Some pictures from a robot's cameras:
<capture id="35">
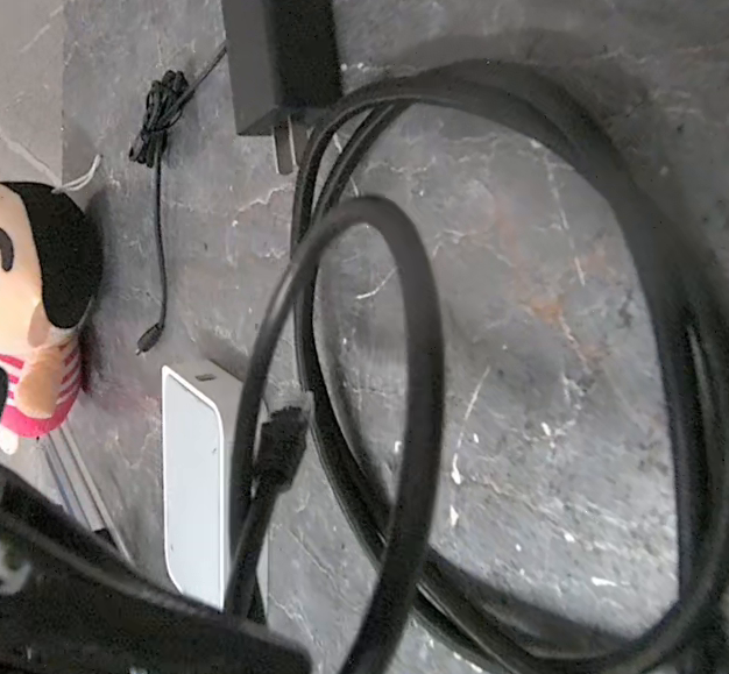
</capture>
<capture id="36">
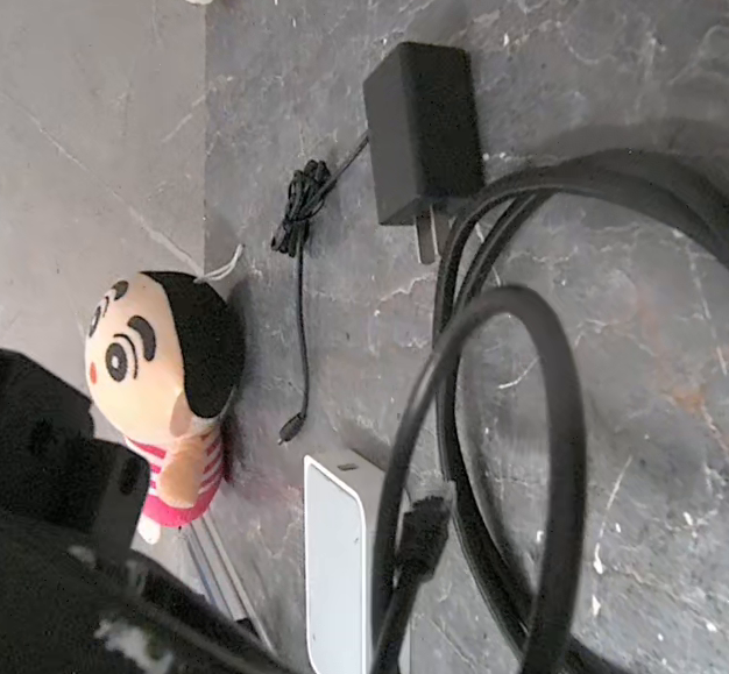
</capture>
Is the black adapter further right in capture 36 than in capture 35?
yes
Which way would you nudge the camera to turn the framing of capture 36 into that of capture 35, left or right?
right
